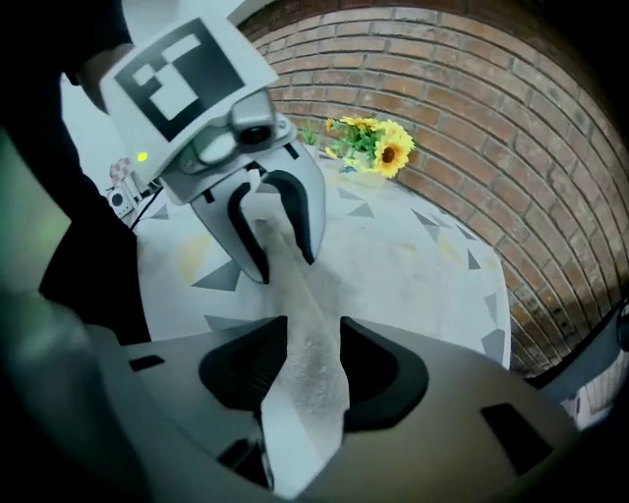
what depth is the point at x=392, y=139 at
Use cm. Roughly 23.6 centimeters
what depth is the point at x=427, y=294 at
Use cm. Roughly 17.0 centimeters
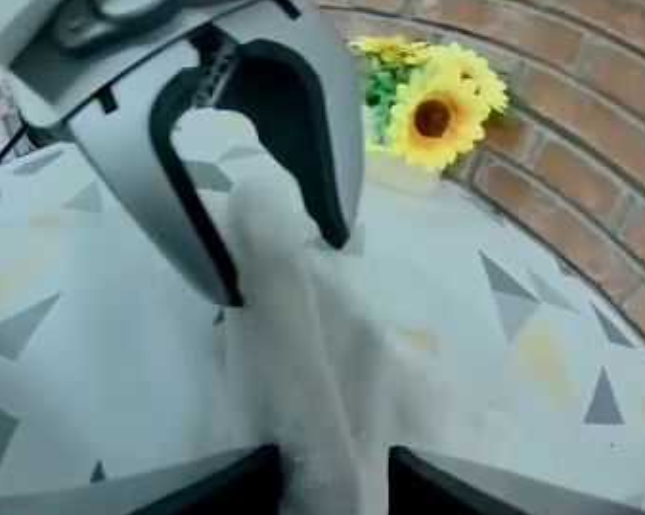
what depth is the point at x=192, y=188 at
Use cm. Roughly 10.1 centimeters
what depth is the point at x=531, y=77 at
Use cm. Roughly 26.1 centimeters
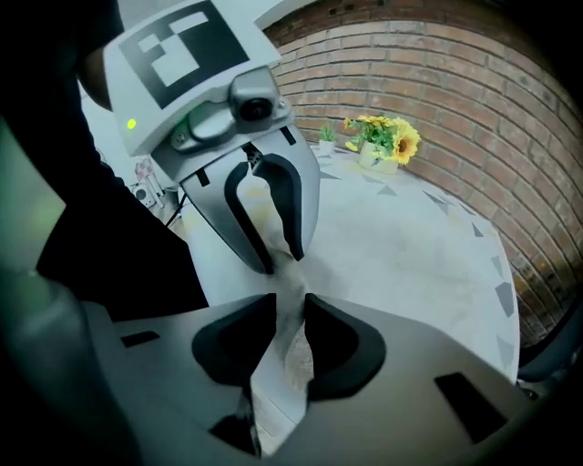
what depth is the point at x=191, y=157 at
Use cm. Roughly 8.4 centimeters
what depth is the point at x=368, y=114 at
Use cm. Roughly 36.1 centimeters
